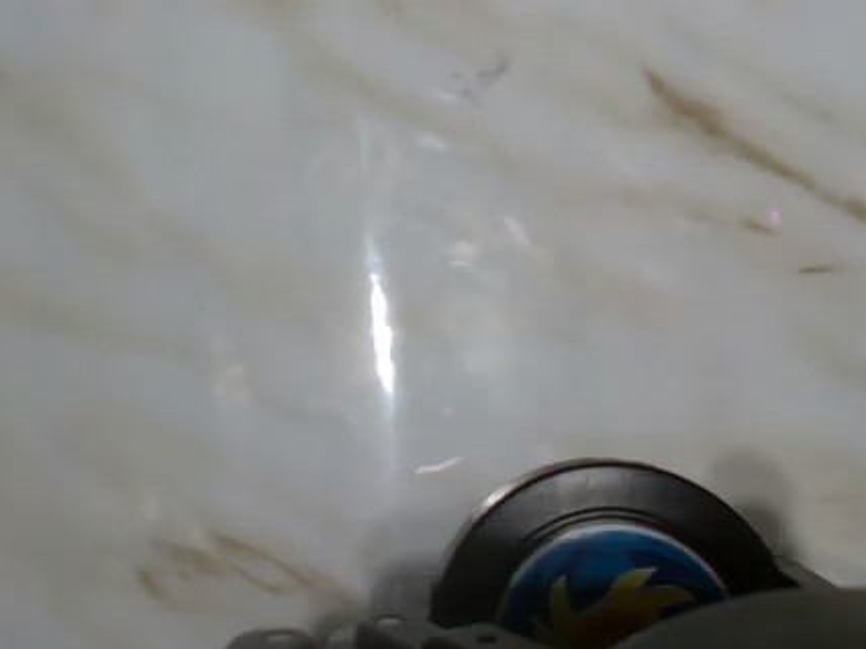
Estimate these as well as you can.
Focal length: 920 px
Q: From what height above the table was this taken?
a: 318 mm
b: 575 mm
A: a
